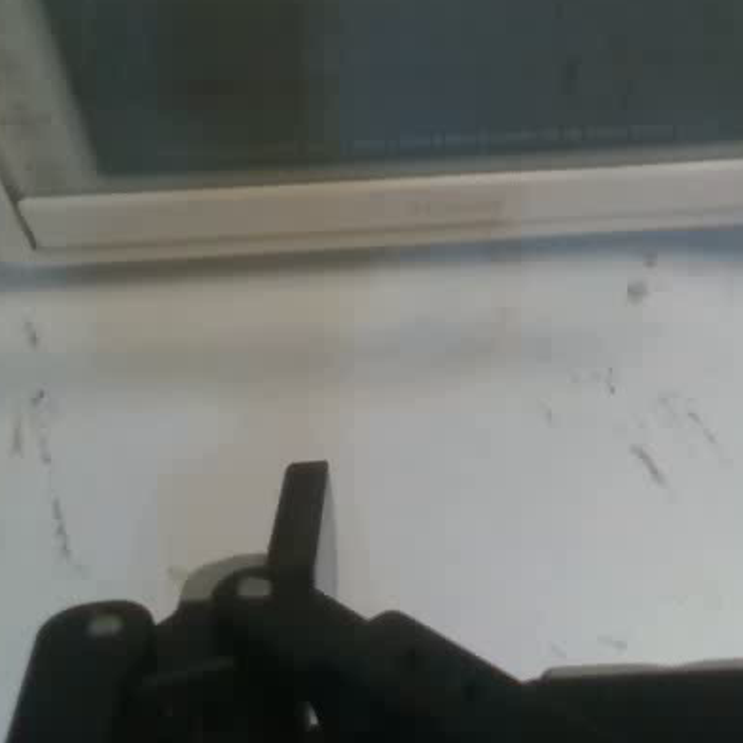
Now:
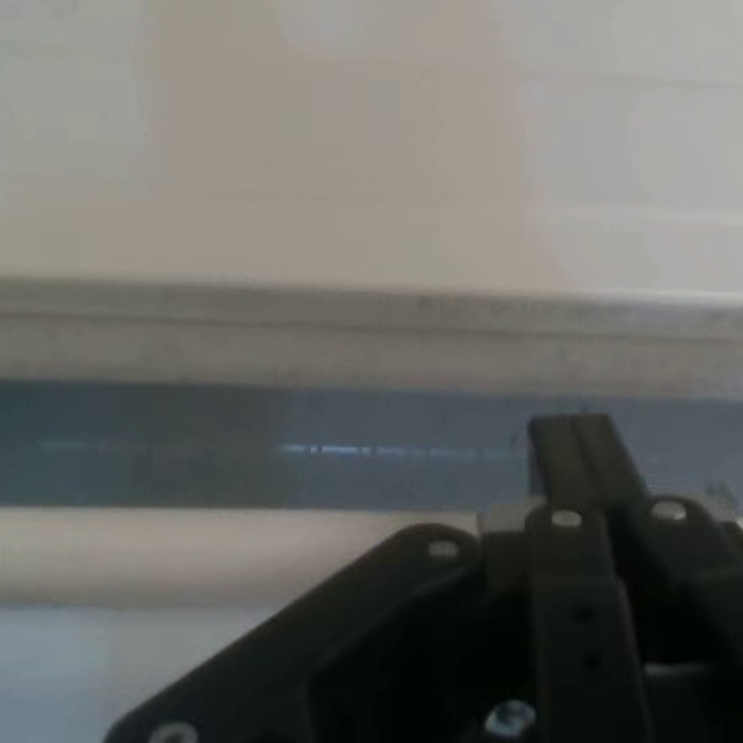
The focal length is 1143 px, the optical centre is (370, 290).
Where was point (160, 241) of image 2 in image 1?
out of view
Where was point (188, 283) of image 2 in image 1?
out of view
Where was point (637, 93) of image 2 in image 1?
out of view
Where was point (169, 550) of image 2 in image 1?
out of view
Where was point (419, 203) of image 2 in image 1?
out of view
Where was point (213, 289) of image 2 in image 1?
out of view
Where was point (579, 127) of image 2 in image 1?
out of view
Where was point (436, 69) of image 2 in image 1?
out of view
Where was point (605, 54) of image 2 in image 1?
out of view
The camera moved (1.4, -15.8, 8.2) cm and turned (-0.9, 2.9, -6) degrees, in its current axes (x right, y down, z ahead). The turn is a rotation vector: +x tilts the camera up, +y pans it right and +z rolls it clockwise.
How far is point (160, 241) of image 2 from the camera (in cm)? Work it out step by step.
In image 1: out of view, so can't triangulate
Estimated depth ≈ 22.3 cm
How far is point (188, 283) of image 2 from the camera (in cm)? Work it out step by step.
In image 1: out of view, so can't triangulate
Estimated depth ≈ 22.1 cm
